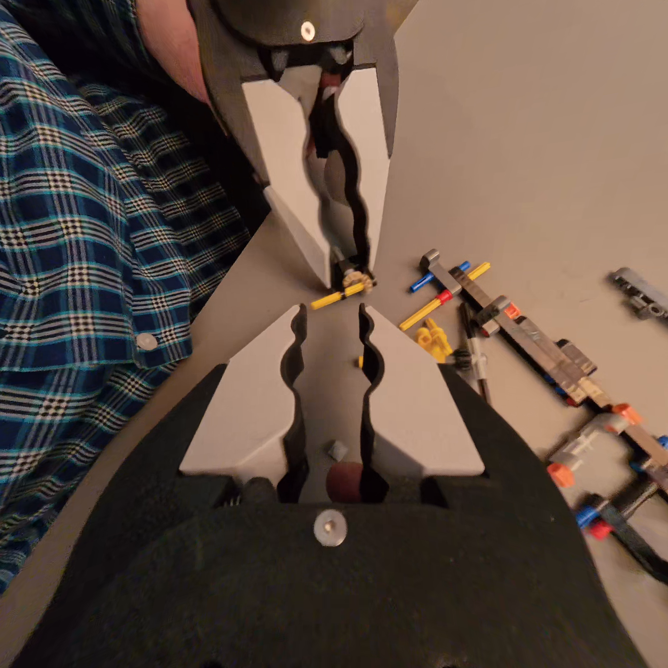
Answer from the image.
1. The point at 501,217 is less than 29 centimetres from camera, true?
yes
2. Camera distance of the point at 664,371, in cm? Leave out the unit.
16
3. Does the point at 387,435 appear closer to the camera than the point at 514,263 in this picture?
yes
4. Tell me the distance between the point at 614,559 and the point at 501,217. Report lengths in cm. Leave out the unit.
20
